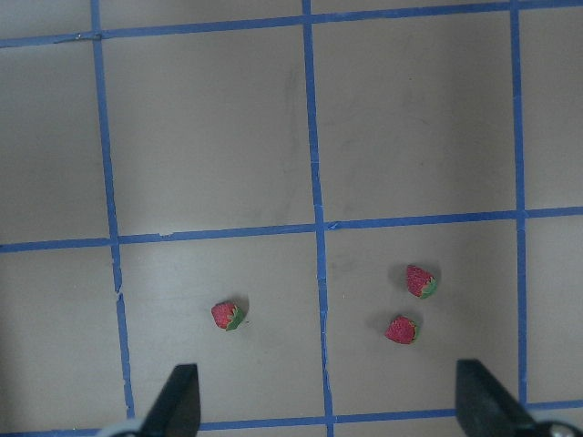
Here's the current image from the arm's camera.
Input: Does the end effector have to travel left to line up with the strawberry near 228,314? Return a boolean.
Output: true
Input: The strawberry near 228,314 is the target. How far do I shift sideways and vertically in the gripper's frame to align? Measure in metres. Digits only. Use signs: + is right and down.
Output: (-0.089, 0.083)
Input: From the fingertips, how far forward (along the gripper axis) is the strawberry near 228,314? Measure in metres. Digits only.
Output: 0.313
